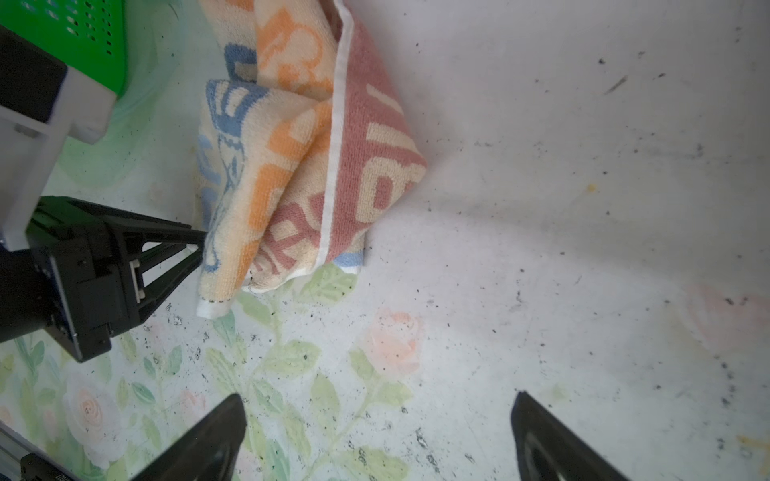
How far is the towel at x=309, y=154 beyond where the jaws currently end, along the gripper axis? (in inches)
3.6 inches
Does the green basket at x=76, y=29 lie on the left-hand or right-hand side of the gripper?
left
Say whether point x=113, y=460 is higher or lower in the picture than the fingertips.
lower
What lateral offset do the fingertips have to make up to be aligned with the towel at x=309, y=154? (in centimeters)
left by 3.6 centimeters
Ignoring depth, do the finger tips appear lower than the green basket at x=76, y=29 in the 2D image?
yes
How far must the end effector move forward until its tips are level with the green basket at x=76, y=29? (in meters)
0.203 meters
